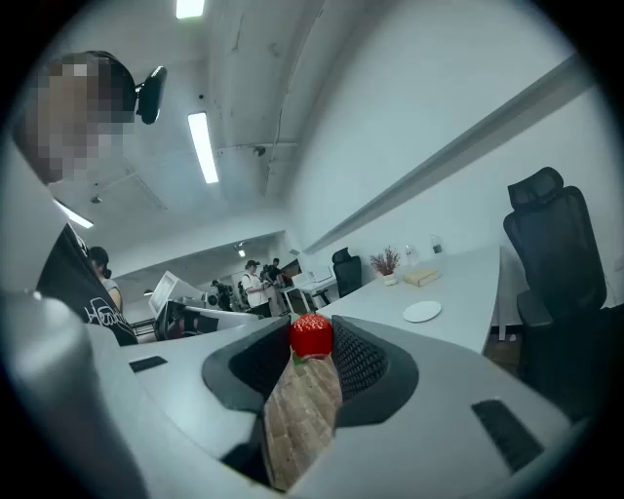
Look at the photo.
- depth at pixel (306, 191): 242.4 cm.
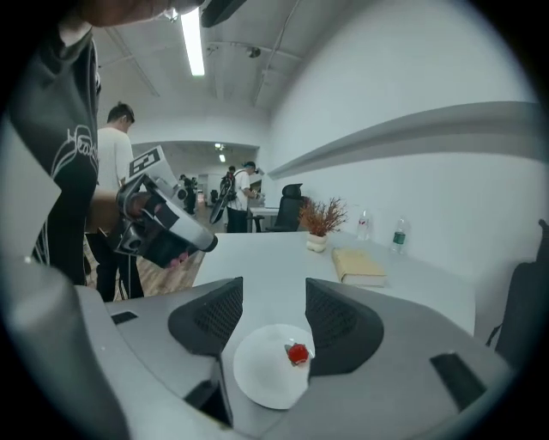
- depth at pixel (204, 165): 421.1 cm.
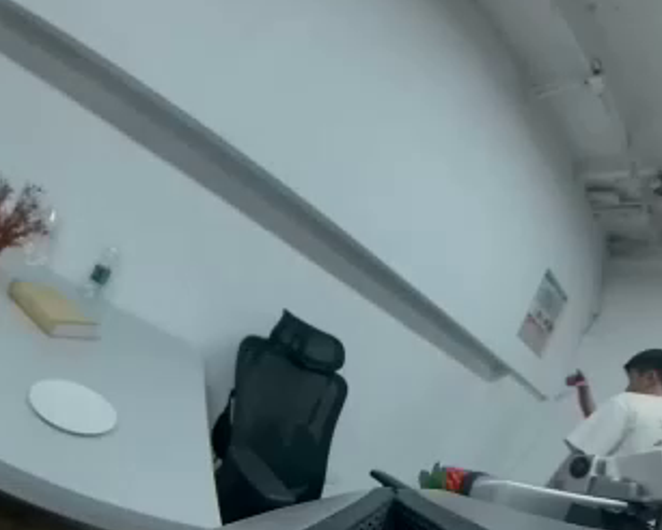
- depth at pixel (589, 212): 224.9 cm.
